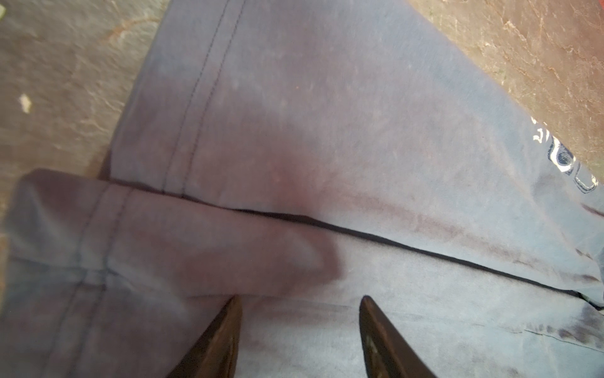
Prompt: What depth would a depth sensor at the camera report for point 227,270 in cm? Answer in JSON.
Response: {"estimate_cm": 9.4}

Prompt: Tell me the distance from the viewpoint to point 435,38. Report lengths in cm. Answer in JSON.
Response: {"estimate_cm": 14.5}

Prompt: How far is point 498,58 from where the picture was taken in cm? Answer in JSON.
Response: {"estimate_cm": 18.5}

Prompt: Could you figure out which of point 376,297 and point 138,24 is farther away? Answer in JSON.
Response: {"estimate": "point 376,297"}

Prompt: Straight-line distance, point 498,58 to point 435,38 in cm? Answer in JSON.
Response: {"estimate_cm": 9.1}

